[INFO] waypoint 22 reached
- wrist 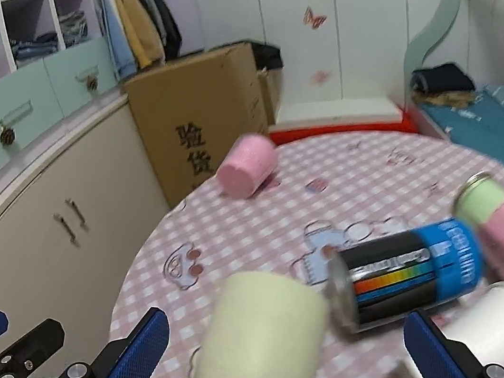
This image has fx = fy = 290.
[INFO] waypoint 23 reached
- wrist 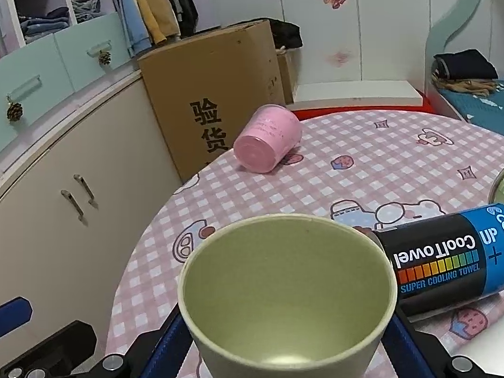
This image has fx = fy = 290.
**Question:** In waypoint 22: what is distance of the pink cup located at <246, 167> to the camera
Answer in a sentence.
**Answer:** The depth at the pink cup located at <246, 167> is 353 millimetres.

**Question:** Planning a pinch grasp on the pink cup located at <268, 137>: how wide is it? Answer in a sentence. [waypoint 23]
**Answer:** For the pink cup located at <268, 137>, the width is 60 millimetres.

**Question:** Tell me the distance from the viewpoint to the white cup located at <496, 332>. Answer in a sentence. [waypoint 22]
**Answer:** The camera sees the white cup located at <496, 332> at a depth of 132 millimetres.

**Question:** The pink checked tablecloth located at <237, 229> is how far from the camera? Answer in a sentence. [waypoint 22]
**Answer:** The distance between the camera and the pink checked tablecloth located at <237, 229> comes out to 338 millimetres.

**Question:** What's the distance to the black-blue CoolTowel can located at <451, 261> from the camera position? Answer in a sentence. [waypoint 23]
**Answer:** In camera coordinates, the black-blue CoolTowel can located at <451, 261> has a depth of 149 millimetres.

